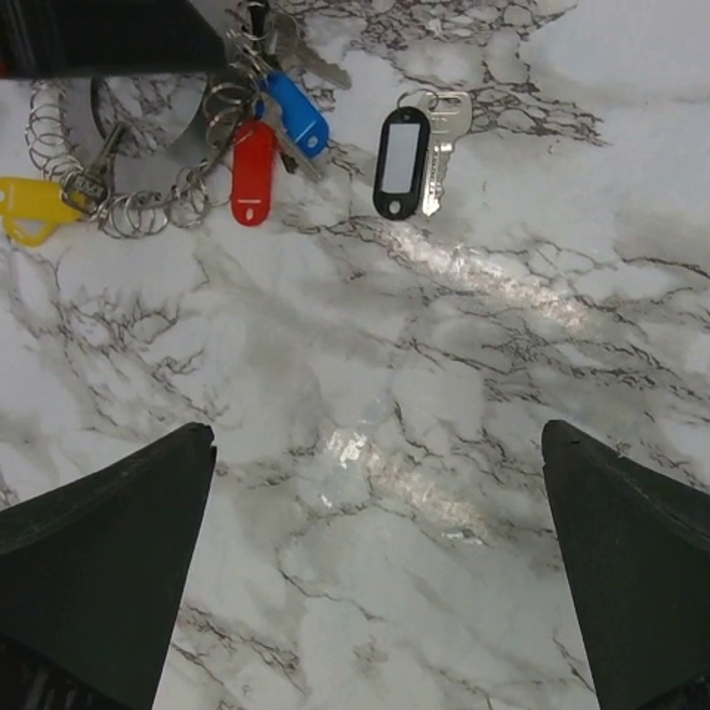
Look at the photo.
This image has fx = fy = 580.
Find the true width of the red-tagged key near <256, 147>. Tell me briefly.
Looks like 2.0 cm.
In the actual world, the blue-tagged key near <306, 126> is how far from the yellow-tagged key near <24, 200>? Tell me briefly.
Best guess: 16.1 cm.
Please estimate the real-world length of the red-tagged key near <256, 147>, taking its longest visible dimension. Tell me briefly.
Roughly 4.9 cm.
